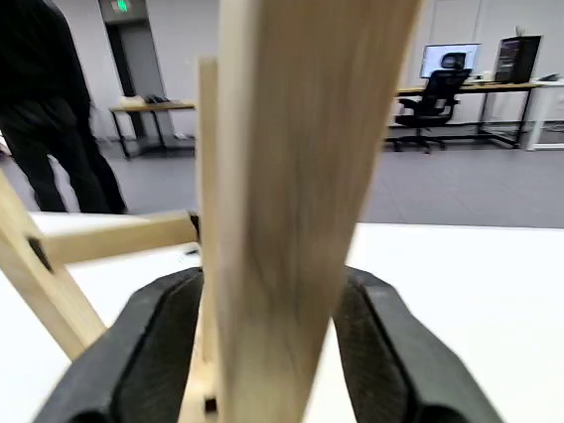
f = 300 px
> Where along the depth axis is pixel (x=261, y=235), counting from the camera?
about 6.5cm
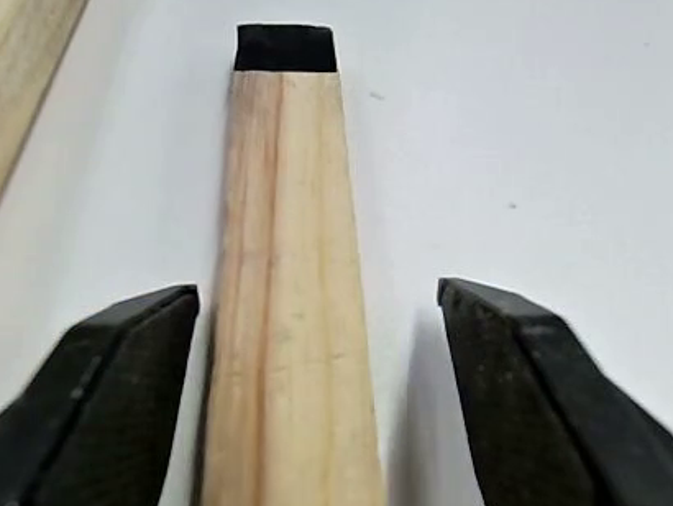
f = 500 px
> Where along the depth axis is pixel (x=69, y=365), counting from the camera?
about 6.7cm
